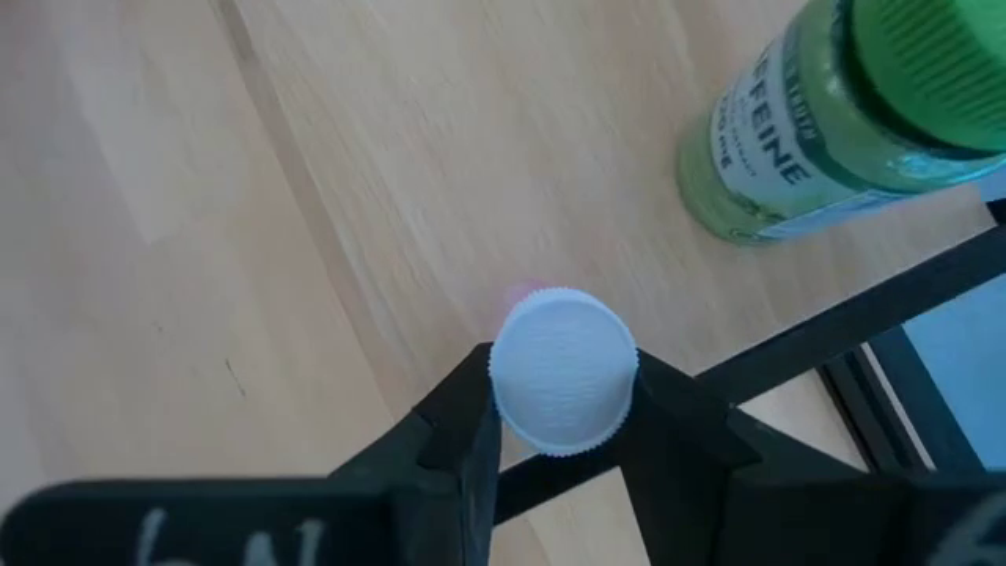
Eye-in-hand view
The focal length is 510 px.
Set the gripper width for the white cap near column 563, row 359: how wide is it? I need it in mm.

Maybe 26 mm.

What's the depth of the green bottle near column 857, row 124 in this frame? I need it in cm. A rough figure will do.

9 cm, roughly.

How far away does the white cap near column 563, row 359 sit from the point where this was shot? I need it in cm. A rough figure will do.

Its depth is about 9 cm.

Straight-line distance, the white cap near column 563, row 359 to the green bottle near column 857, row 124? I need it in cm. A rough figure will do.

About 7 cm apart.

